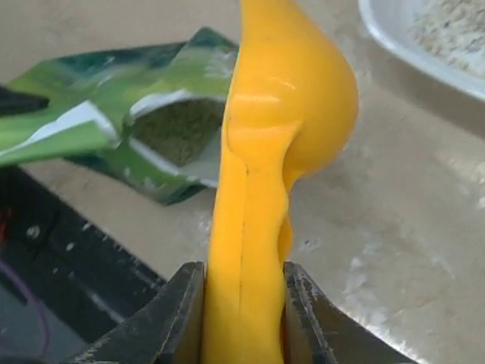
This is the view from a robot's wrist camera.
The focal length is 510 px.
<question>Tell me if the spot at (49,122) is farther away than the scoop bowl at (285,87).
1) Yes
2) No</question>
<answer>1) Yes</answer>
<question>Of the spot at (432,320) and the spot at (266,225), which sits deeper in the scene?
1) the spot at (266,225)
2) the spot at (432,320)</question>
<answer>2) the spot at (432,320)</answer>
<question>Say which is nearer to the lens: the spot at (256,35) or the spot at (107,38).
1) the spot at (107,38)
2) the spot at (256,35)</question>
<answer>2) the spot at (256,35)</answer>
<question>Give me the range from the camera to the spot at (174,307).
1) 19.9 cm
2) 10.3 cm</question>
<answer>2) 10.3 cm</answer>
<question>I'd like the distance from the camera to the spot at (61,197).
1) 18.8 cm
2) 33.3 cm
3) 59.0 cm</question>
<answer>3) 59.0 cm</answer>
<question>what's the real distance the spot at (256,35) to the scoop bowl at (285,87)
1) 2.5 cm
2) 5.3 cm</question>
<answer>1) 2.5 cm</answer>
<question>distance from the spot at (49,122) to the spot at (61,197)?
1) 19.9 cm
2) 11.9 cm
3) 33.3 cm</question>
<answer>3) 33.3 cm</answer>
